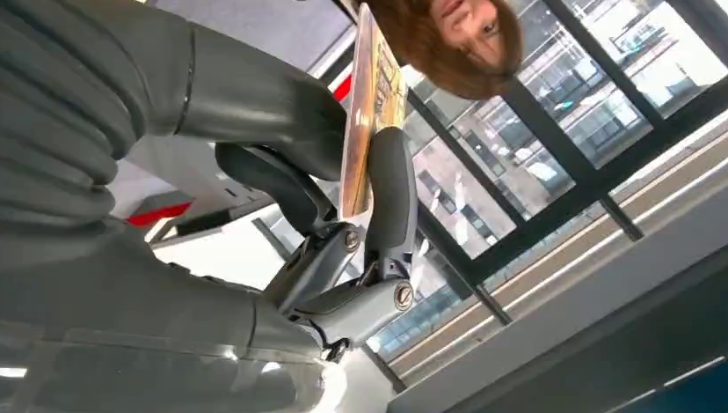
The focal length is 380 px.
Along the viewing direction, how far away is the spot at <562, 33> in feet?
9.7 feet
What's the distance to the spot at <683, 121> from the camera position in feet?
9.0 feet
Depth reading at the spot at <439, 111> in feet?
11.0 feet
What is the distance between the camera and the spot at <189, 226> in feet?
4.0 feet
